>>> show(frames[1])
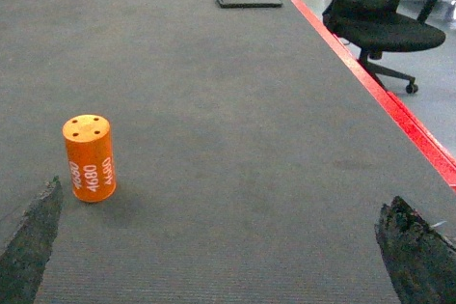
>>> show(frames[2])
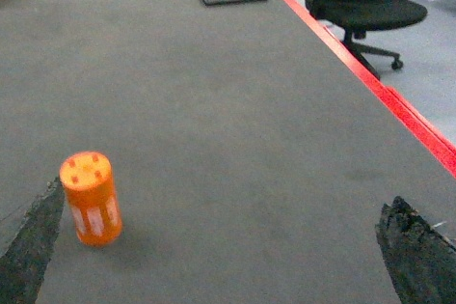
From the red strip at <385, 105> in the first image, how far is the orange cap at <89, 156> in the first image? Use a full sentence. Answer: A straight line from the red strip at <385, 105> in the first image to the orange cap at <89, 156> in the first image would be 46.2 centimeters long.
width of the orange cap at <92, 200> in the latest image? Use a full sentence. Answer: Width-wise, the orange cap at <92, 200> in the latest image comes in at 4.1 centimeters.
